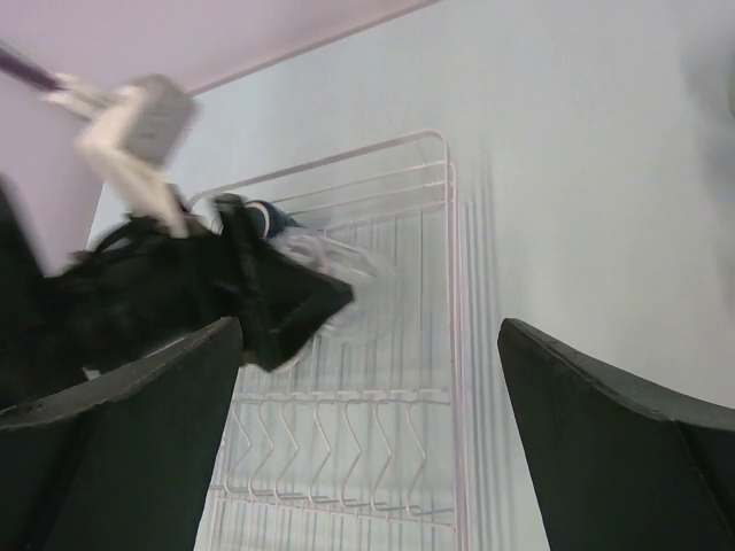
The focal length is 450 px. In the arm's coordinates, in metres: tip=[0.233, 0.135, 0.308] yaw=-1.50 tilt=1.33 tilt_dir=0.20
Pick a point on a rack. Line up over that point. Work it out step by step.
Rack: at (342, 456)
Spot straight below the gripper: (529, 417)
Gap right in the picture: about -0.184 m
Gap up in the picture: about -0.028 m
Picture right, in the arm's axes = (cos(yaw), sin(yaw)) = (cos(-1.50), sin(-1.50)) = (0.071, -0.997)
Picture up, in the arm's axes = (-sin(yaw), cos(yaw)) = (0.997, 0.071)
Move = gap right * picture right + gap up * picture up = -0.184 * (0.071, -0.997) + (-0.028) * (0.997, 0.071) = (-0.041, 0.181) m
Target = tip + move = (0.233, 0.135) + (-0.041, 0.181) = (0.192, 0.316) m
Length of the move = sqrt((-0.041)^2 + 0.181^2) = 0.186 m
Lined up before the move (within 0.02 m)? 0.186 >= 0.02, so no
